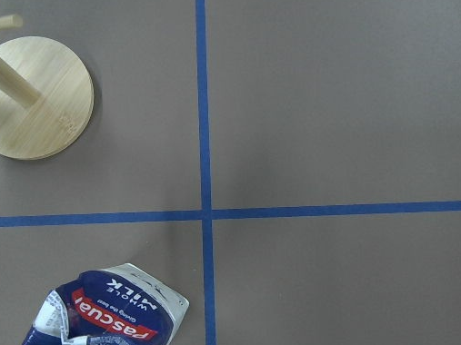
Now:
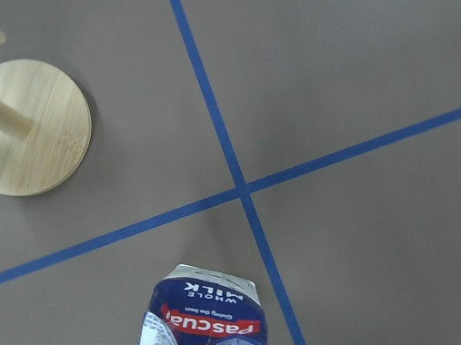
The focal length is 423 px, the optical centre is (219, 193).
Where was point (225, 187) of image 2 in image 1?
[191, 206]
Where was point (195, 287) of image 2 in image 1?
[118, 285]
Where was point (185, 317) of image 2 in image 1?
[94, 307]
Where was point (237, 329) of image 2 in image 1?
[134, 332]
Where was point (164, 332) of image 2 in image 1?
[60, 312]
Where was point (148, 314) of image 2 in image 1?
[53, 292]
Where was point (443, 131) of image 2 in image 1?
[404, 218]
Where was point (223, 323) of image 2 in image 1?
[124, 323]
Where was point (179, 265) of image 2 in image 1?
[126, 263]
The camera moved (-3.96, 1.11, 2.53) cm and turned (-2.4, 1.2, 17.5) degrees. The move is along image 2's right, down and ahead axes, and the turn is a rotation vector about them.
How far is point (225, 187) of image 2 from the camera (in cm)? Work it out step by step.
Match in image 1: (191, 206)
Lens distortion: small
Without the rotation = (191, 206) rotated by (2.4, -1.2, -17.5) degrees = (185, 198)
Shift in x = 185 - 225 = -40 px
Pixels from centre = 185 - 219 = -34 px
Depth = (focal length * move right - pixels from centre * move ahead) / shift = (423 * (-3.96) - (-34) * 2.53) / (-40) = (-1675.08 - (-86.02)) / (-40) = -1589.06 / (-40) = 39.7 cm
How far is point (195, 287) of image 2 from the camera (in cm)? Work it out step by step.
Match in image 1: (118, 285)
Lens distortion: small
Without the rotation = (118, 285) rotated by (2.4, -1.2, -17.5) degrees = (139, 294)
Shift in x = 139 - 195 = -56 px
Pixels from centre = 139 - 219 = -80 px
Depth = (focal length * move right - pixels from centre * move ahead) / shift = (423 * (-3.96) - (-80) * 2.53) / (-56) = (-1675.08 - (-202.4)) / (-56) = -1472.68 / (-56) = 26.3 cm
